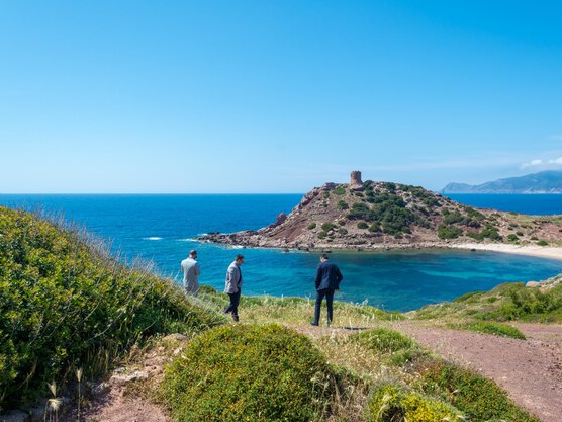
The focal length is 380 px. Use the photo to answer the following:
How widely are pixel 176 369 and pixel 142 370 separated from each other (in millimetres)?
821

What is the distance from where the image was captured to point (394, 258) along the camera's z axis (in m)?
65.6

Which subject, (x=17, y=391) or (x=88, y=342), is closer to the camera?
(x=17, y=391)

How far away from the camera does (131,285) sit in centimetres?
784

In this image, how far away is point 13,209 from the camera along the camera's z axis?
11.1m

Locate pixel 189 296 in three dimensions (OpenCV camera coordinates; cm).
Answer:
(-236, 220, 1000)

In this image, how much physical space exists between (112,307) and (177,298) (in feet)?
6.62

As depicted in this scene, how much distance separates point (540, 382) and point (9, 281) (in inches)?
428

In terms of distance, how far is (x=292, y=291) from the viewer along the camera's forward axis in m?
44.0

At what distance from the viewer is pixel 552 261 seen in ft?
197

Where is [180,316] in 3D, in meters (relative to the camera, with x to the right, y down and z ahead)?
(-2.12, 2.23, 8.19)

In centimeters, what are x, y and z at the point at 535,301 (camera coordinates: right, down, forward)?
(1366, 485, 2029)

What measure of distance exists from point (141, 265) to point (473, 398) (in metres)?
7.74

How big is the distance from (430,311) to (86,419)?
25048mm

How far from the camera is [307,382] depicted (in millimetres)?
5369

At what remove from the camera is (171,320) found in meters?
7.88

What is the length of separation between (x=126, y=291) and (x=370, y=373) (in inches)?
187

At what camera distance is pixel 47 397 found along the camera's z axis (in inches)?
206

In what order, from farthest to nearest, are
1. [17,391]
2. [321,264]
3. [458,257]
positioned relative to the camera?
1. [458,257]
2. [321,264]
3. [17,391]

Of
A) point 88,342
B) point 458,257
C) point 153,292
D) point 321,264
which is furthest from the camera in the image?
point 458,257

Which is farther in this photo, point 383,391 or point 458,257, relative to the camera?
point 458,257

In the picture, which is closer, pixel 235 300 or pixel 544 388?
pixel 544 388

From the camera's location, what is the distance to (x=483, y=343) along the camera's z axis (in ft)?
36.3
